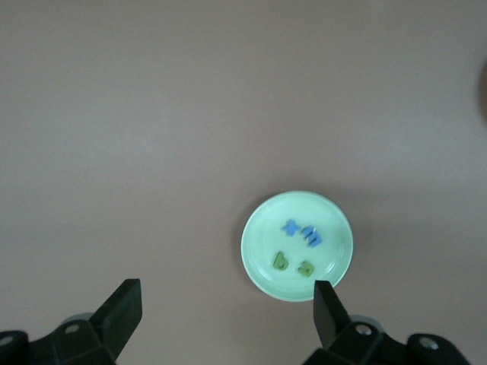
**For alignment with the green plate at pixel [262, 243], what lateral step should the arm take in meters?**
Right 0.041 meters

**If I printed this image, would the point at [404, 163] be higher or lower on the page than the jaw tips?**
Higher

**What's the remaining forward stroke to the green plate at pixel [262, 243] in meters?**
0.377 meters

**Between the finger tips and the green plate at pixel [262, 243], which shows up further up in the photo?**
The green plate at pixel [262, 243]

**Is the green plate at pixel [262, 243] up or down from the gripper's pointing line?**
Down

